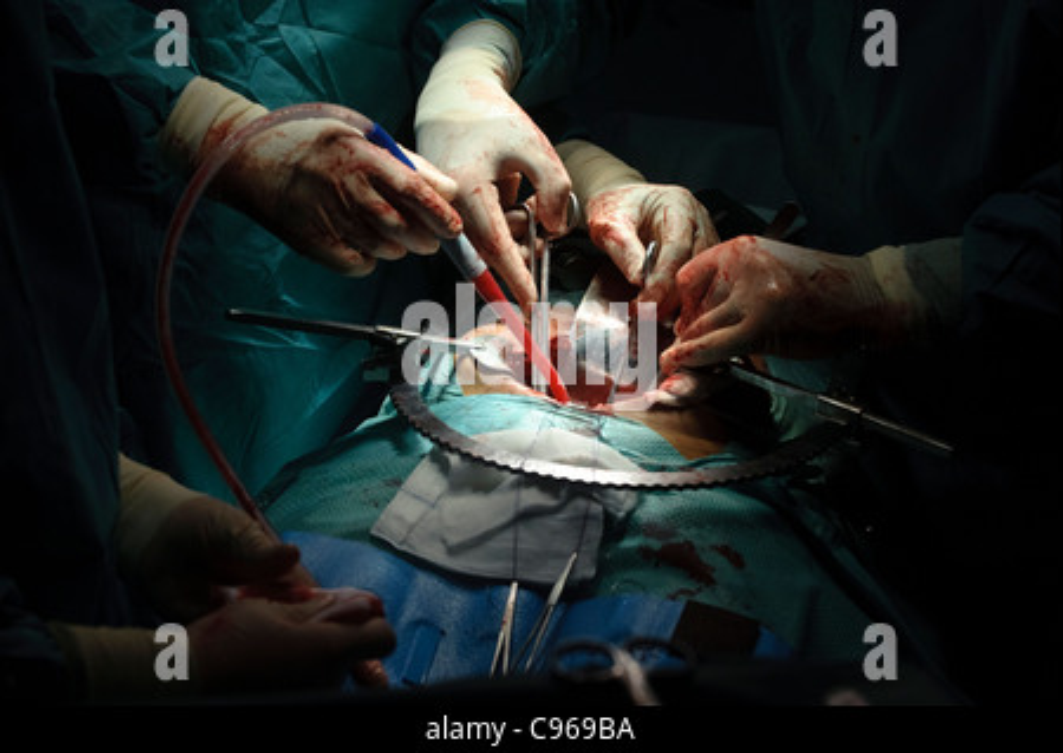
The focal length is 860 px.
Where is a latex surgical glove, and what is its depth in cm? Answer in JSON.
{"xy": [232, 650], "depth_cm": 57.0}
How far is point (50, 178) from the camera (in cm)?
56.5
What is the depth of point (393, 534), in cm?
79.3
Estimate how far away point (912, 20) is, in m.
0.855
